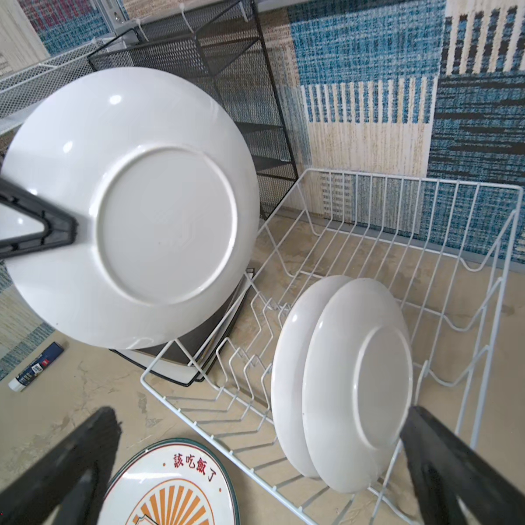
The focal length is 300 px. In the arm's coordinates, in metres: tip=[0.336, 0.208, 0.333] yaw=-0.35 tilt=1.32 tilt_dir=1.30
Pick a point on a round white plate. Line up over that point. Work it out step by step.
Round white plate: pixel (127, 204)
Where the gripper would land: below the picture
Error right in the picture ≈ -0.079 m
Error up in the picture ≈ 0.122 m
Picture right, in the arm's axes = (cos(yaw), sin(yaw)) = (cos(-0.35), sin(-0.35)) = (0.939, -0.343)
Picture up, in the arm's axes = (-sin(yaw), cos(yaw)) = (0.343, 0.939)
Move = error right * picture right + error up * picture up = -0.079 * (0.939, -0.343) + 0.122 * (0.343, 0.939) = (-0.032, 0.142) m
Target = tip + move = (0.336, 0.208) + (-0.032, 0.142) = (0.304, 0.350) m
Distance to move = sqrt((-0.032)^2 + 0.142^2) = 0.146 m
Lined up before the move (within 0.02 m)? 0.146 >= 0.02, so no
